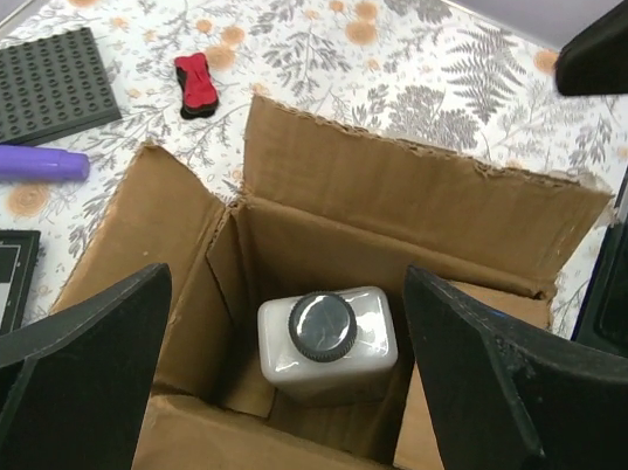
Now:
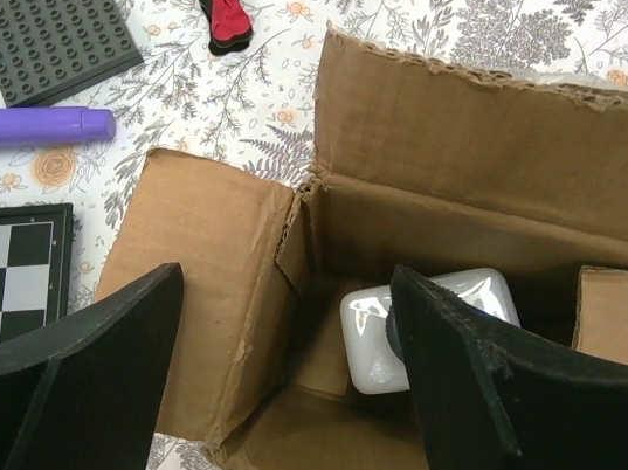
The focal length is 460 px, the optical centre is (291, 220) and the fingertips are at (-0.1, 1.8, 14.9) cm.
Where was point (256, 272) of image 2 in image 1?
[193, 260]
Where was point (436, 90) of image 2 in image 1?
[321, 137]
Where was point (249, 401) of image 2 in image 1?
[175, 374]
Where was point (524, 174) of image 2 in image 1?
[383, 201]
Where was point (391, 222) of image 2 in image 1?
[299, 240]
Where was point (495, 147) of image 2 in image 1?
[361, 180]
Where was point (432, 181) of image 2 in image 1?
[322, 204]
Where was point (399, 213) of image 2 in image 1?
[302, 230]
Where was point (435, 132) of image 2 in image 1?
[322, 167]
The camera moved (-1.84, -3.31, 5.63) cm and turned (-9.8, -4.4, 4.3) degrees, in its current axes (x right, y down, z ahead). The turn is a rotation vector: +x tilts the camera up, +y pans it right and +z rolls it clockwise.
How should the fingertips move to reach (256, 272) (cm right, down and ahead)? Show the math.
Same point in image 1: (193, 260)
Lens distortion: small
Corrected for the turn = (193, 260) rotated by (9.8, 4.4, -4.3) degrees = (230, 187)
Shift in y = 187 - 272 = -85 px
Pixels from centre = 187 - 220 = -33 px
Depth = (focal length * move down - pixels from centre * move ahead) / shift = (460 * (-3.31) - (-33) * 5.63) / (-85) = (-1522.6 - (-185.79)) / (-85) = -1336.81 / (-85) = 15.7 cm
Right of the camera = (x - centre x) * depth / focal length = (256 - 291) * 15.7 / 460 = -1.2 cm
Down from the camera = (y - centre y) * depth / focal length = (272 - 220) * 15.7 / 460 = 1.8 cm
Offset = (right, down, depth) - fingertips = (-1.2, 1.8, 15.7) - (-0.1, 1.8, 14.9) = (-1.1, 0.0, 0.8) cm
Between the fingers? yes
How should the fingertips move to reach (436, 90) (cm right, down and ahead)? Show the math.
Same point in image 1: (321, 137)
Lens distortion: small
Corrected for the turn = (321, 137) rotated by (9.8, 4.4, -4.3) degrees = (349, 48)
Shift in x = 349 - 436 = -87 px
Pixels from centre = 349 - 291 = 58 px
Depth = (focal length * move right - pixels from centre * move ahead) / shift = (460 * (-1.84) - 58 * 5.63) / (-87) = (-846.4 - 326.54) / (-87) = -1172.94 / (-87) = 13.5 cm
Right of the camera = (x - centre x) * depth / focal length = (436 - 291) * 13.5 / 460 = 4.3 cm
Down from the camera = (y - centre y) * depth / focal length = (90 - 220) * 13.5 / 460 = -3.8 cm
Offset = (right, down, depth) - fingertips = (4.3, -3.8, 13.5) - (-0.1, 1.8, 14.9) = (4.4, -5.6, -1.4) cm
Between the fingers? no
